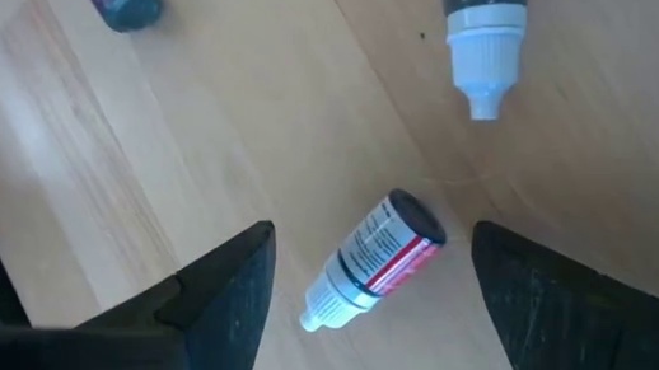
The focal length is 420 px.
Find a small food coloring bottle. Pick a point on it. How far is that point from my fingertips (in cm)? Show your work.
Where the fingertips would meet: at (385, 241), depth ≈ 10.9 cm
Small food coloring bottle: at (374, 262), depth ≈ 10.2 cm
Forward = object depth - fingertip depth = 10.2 - 10.9 = -0.7 cm
Right of the fingertips ≈ -0.3 cm
Down from the fingertips ≈ 0.4 cm
Straight-line distance = √(forward² + right² + down²) = √((-0.7)² + (-0.3)² + 0.4²) = 0.9 cm
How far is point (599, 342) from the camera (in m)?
0.064
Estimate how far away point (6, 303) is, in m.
0.182
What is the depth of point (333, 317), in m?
0.111
